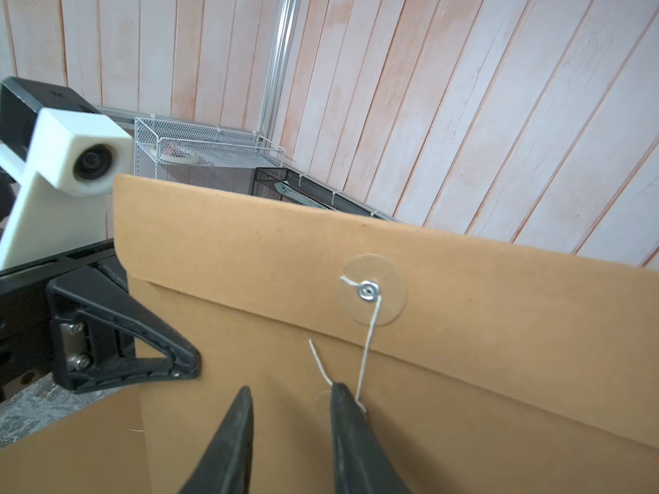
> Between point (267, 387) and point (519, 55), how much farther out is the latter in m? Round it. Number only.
0.37
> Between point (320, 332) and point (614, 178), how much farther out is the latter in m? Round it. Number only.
0.35
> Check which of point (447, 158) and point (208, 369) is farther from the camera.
point (447, 158)
